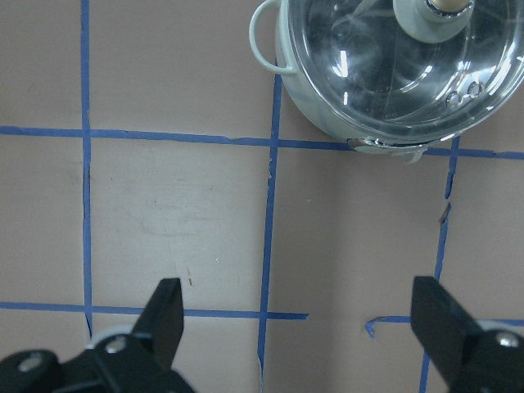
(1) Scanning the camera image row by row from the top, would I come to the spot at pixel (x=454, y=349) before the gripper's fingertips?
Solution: No.
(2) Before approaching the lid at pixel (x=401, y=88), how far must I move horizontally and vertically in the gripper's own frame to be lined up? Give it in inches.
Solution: Go 5.3 in to the right and 4.0 in up.
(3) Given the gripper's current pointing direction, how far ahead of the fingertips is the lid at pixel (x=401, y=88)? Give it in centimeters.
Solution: Still 31.3 cm.
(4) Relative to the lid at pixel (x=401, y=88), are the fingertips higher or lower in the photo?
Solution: In the photo, the fingertips appear lower than the lid at pixel (x=401, y=88).
